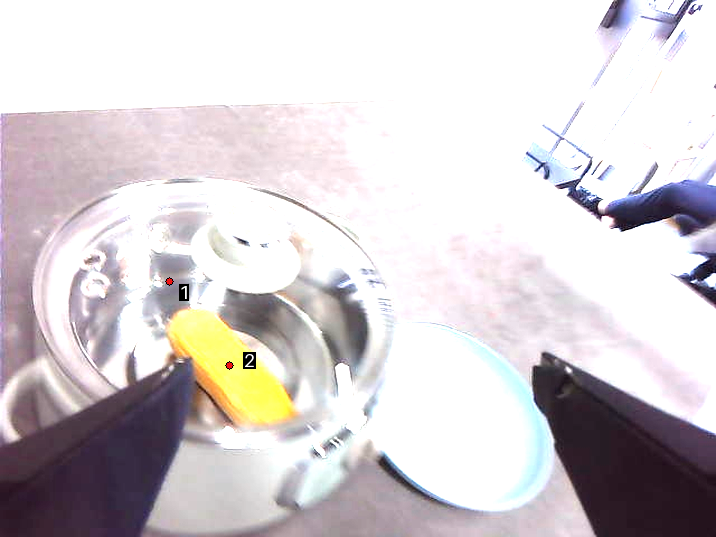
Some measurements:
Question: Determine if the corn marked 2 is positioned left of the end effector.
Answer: Yes.

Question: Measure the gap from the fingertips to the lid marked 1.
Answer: 12.8 inches.

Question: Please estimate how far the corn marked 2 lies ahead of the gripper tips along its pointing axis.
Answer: 6.7 inches.

